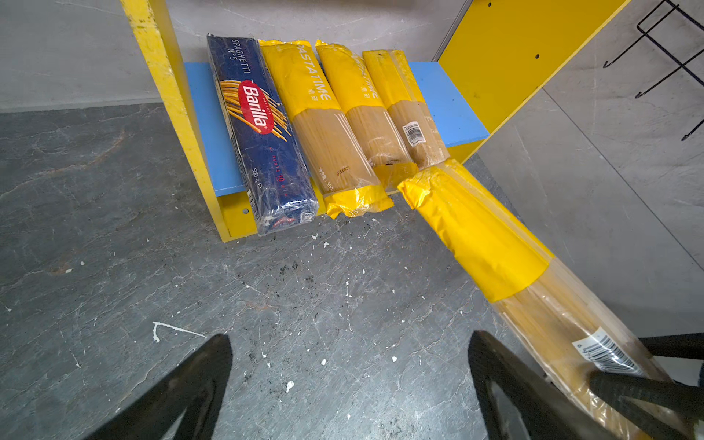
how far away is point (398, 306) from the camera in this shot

~0.427 m.

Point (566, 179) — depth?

~0.573 m.

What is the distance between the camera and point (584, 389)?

~0.189 m.

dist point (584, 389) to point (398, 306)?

~0.259 m.

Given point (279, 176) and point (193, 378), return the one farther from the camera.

Point (279, 176).

